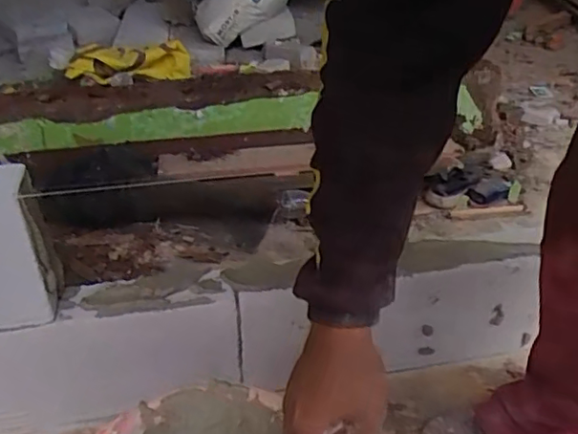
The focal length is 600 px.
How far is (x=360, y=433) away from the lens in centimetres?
44.6

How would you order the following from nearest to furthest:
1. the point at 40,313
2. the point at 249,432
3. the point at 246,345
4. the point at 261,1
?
1. the point at 249,432
2. the point at 246,345
3. the point at 40,313
4. the point at 261,1

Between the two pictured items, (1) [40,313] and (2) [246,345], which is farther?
(1) [40,313]

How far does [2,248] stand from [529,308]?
1044 millimetres

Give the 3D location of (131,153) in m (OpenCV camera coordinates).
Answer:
(-0.370, -0.149, 1.388)

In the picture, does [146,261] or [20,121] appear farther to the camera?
[20,121]

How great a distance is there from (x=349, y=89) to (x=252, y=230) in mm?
877

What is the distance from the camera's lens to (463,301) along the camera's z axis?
3.050 ft

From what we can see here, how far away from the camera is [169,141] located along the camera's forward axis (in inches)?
57.97

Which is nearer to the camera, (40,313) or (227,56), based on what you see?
(40,313)

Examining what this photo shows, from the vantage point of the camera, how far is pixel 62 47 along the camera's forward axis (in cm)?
234.8

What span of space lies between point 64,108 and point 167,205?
15.36 inches

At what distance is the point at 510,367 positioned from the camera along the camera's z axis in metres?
1.011

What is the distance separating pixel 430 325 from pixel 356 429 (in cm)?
52.2

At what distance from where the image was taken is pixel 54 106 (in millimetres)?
1462

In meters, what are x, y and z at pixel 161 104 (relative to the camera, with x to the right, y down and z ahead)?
(-0.310, -0.274, 1.442)

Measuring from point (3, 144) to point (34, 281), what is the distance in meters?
0.337

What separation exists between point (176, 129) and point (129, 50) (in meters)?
0.535

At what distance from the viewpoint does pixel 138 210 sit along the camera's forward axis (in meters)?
1.310

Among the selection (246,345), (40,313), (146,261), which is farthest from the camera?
(40,313)

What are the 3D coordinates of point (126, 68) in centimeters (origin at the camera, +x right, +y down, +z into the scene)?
(-49.8, -45.6, 181.2)

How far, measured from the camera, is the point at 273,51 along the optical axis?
240.0 centimetres

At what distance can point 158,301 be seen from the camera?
2.633 feet
